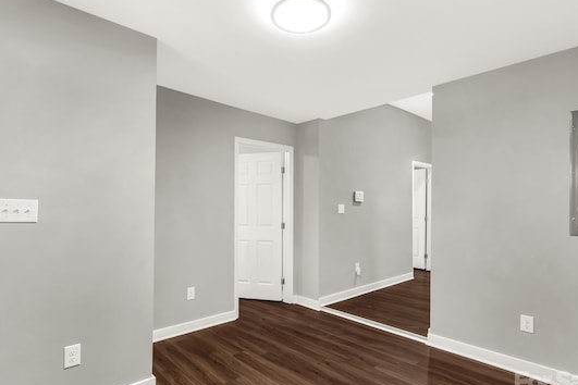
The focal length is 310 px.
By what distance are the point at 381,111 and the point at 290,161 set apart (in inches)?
72.7

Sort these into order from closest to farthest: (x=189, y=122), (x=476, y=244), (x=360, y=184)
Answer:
(x=476, y=244)
(x=189, y=122)
(x=360, y=184)

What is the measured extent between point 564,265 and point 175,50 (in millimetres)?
3255

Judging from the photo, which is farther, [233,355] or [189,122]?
[189,122]

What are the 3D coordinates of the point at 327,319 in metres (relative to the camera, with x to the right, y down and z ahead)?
(0.44, 1.48, 3.62)

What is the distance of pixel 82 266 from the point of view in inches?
72.1

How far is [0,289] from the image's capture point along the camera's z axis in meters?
1.56

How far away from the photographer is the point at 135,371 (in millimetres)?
2023

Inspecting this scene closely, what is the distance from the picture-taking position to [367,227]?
4738 millimetres

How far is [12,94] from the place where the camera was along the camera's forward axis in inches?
64.6

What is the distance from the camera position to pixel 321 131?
163 inches

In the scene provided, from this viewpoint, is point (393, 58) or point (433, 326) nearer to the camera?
point (393, 58)

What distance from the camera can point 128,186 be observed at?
2.04 meters

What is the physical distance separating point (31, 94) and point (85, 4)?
0.62 m

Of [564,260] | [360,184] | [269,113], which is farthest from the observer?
[360,184]

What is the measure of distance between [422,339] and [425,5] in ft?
9.19

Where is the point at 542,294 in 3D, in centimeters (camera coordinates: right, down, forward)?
(189, 76, 237)

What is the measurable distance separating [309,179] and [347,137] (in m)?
0.89

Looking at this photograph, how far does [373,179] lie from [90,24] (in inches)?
157

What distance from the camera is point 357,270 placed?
4.55m

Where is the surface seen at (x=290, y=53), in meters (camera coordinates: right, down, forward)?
(0.00, -1.04, 2.39)

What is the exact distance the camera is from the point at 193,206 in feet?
10.7

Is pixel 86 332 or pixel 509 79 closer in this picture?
pixel 86 332
